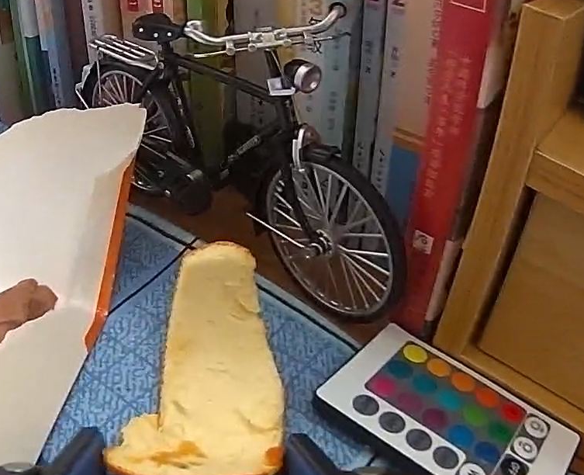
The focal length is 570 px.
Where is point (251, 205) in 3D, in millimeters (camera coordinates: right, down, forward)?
(-16, -13, 231)

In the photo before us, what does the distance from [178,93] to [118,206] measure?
5.2cm

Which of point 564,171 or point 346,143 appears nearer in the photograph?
point 564,171

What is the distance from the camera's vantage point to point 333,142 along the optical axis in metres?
0.23

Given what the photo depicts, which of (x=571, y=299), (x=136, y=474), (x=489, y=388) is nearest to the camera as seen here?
(x=136, y=474)

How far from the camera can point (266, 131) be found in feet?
0.67

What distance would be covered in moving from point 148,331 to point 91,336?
21mm

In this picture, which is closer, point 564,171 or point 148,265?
point 564,171

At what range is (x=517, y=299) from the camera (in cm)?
17.8

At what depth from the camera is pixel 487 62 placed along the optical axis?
0.15 metres

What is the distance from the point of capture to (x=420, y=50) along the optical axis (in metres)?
0.19

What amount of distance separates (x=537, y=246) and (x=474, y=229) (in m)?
0.02

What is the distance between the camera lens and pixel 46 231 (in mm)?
213

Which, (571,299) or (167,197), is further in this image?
(167,197)

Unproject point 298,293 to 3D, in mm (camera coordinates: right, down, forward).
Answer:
(3, 22, 224)

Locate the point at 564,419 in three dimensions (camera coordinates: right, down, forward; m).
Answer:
(0.096, 0.059, 0.177)

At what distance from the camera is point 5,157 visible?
0.730 feet

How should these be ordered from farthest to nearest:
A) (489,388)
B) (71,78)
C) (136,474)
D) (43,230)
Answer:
(71,78) > (43,230) > (489,388) > (136,474)

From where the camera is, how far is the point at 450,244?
183 mm

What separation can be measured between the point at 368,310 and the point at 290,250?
0.04 metres

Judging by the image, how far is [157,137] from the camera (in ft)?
0.77

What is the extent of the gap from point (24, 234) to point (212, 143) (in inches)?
3.34

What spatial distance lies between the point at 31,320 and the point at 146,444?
6.9cm
